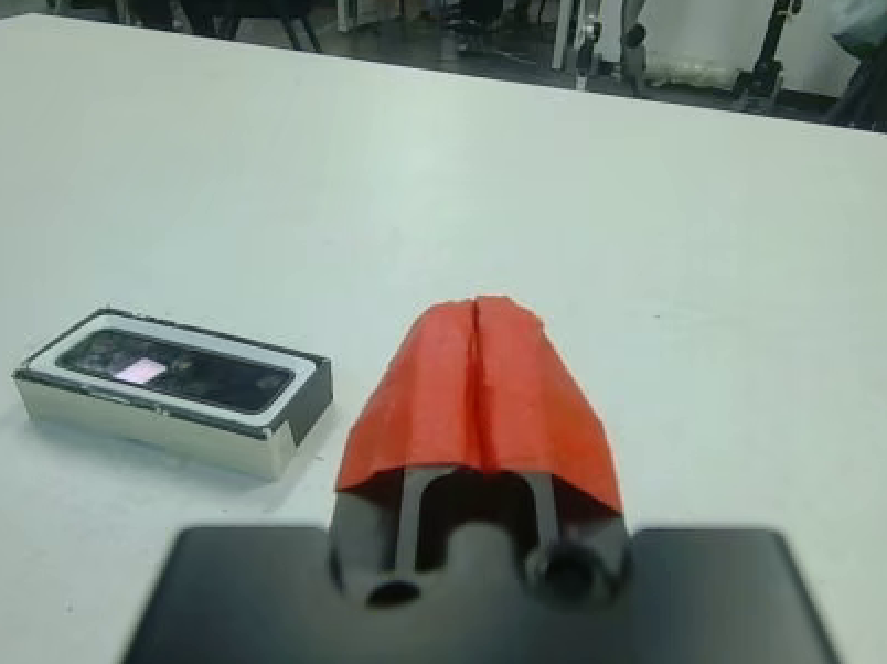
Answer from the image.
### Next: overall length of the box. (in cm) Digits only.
10.9

